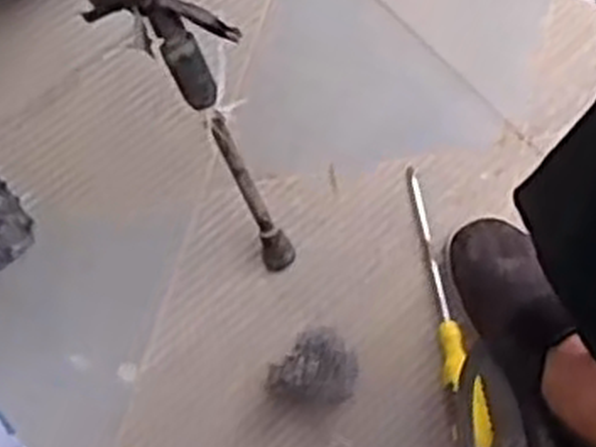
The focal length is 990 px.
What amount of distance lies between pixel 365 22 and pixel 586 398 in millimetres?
403

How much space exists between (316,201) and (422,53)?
0.185 metres

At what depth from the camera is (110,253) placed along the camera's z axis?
0.807 m

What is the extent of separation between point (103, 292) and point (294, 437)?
189mm

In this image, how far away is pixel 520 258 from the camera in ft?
2.592

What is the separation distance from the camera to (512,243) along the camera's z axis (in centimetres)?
80.3

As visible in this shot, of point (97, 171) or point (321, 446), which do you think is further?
point (97, 171)

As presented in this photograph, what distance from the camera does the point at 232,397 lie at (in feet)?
2.492

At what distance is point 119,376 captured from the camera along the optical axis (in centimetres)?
75.6

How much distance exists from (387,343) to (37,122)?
341mm

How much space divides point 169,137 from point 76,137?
76 mm

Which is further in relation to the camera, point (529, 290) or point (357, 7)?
point (357, 7)

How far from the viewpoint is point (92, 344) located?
0.764m

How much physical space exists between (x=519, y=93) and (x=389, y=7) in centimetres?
14.3

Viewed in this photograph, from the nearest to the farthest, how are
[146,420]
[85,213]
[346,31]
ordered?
[146,420], [85,213], [346,31]

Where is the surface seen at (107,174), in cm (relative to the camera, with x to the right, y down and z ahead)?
(-15.7, -4.0, 83.7)

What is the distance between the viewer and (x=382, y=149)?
86.8 centimetres

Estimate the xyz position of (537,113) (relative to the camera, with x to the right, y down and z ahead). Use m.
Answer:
(0.216, -0.099, 0.888)

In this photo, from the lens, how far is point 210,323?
79.1cm

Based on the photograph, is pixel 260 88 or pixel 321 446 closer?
pixel 321 446

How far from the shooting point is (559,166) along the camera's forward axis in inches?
24.87

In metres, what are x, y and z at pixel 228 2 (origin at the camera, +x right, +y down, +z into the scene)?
(-0.061, -0.197, 0.906)

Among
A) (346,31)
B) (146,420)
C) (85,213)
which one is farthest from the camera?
(346,31)
